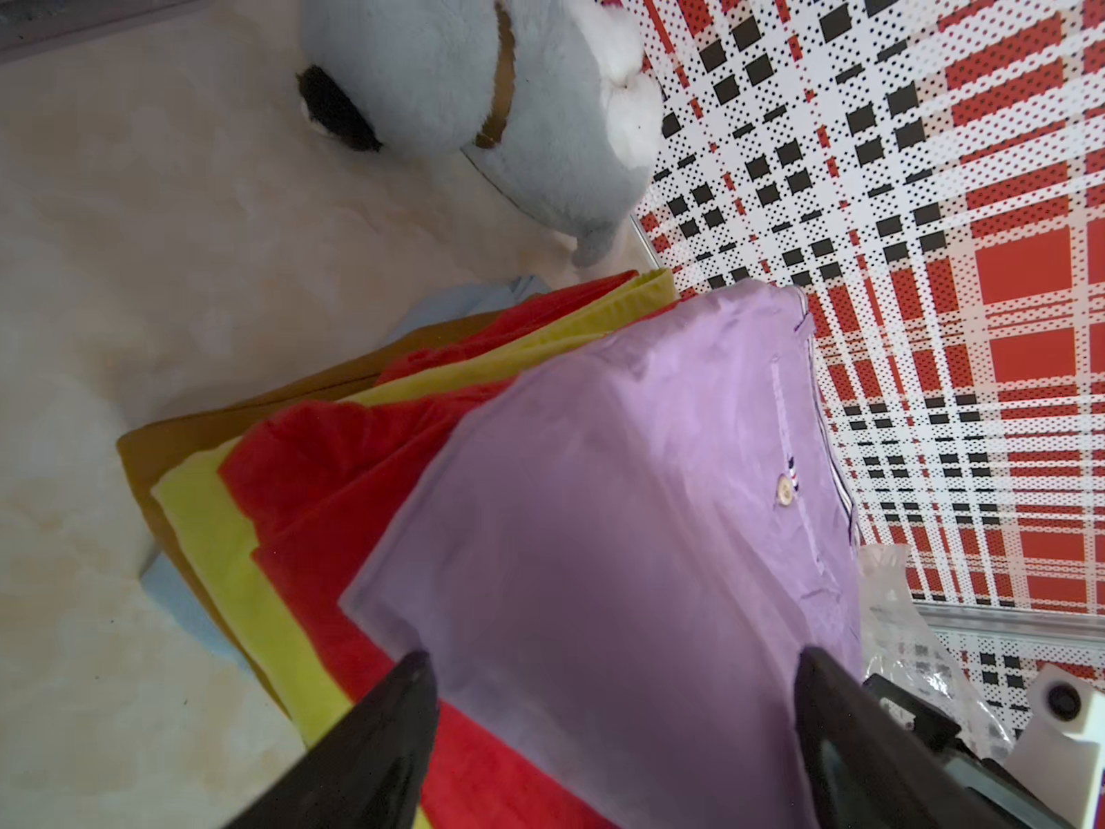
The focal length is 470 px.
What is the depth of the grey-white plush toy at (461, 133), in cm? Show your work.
Actual size ≈ 21.8 cm
Edges: (329, 133), (659, 133)
Apparent size = 659 − 329 = 330 px
Distance from the camera = focal length × actual size / apparent size = 470 × 21.8 / 330 = 31.0 cm
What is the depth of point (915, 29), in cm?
37.9
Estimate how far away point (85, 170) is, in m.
0.199
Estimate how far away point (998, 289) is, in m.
0.496
